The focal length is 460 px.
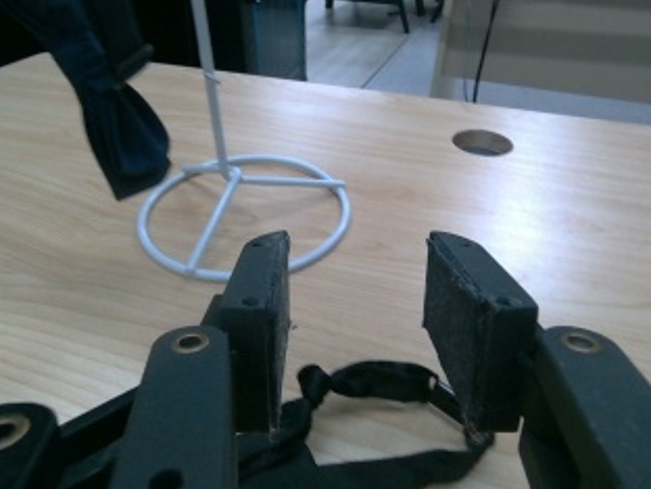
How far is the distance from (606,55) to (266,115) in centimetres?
129.2

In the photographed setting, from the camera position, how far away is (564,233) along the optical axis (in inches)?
11.27

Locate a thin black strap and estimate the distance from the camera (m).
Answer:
[372, 385], 0.186 m

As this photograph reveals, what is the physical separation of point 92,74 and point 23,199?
0.182 m

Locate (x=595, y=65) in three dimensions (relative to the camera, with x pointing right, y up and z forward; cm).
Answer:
(78.4, 51.8, 131.4)

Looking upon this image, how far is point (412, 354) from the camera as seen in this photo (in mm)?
213

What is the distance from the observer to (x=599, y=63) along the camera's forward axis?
1307 mm

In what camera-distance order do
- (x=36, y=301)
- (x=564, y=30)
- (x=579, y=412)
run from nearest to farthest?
1. (x=579, y=412)
2. (x=36, y=301)
3. (x=564, y=30)

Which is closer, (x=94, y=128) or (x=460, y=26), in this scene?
(x=94, y=128)

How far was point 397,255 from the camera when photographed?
10.51 inches

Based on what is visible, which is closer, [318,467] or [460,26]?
[318,467]

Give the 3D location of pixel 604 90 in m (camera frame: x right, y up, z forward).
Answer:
(0.830, 0.457, 1.349)

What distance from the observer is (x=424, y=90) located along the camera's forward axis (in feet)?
7.254

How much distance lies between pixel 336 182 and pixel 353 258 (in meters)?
0.069

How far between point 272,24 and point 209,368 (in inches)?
70.48

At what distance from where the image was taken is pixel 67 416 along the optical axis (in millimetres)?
187

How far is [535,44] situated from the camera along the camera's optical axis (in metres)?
1.317

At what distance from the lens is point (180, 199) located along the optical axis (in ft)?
1.026
